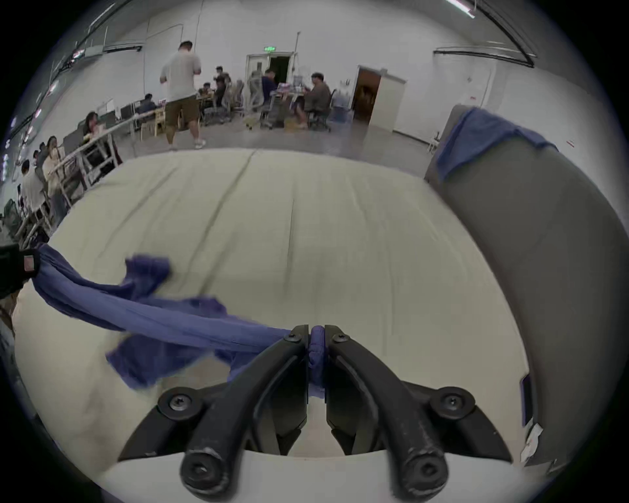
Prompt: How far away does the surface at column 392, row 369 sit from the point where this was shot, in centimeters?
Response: 25.3 cm

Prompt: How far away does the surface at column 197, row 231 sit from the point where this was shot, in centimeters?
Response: 39.4 cm

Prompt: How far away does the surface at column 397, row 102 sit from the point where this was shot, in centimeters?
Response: 458.8 cm

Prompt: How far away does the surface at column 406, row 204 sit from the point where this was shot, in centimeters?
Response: 63.0 cm

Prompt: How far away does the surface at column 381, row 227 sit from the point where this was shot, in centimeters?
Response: 50.3 cm

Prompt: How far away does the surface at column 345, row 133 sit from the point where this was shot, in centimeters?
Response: 372.0 cm

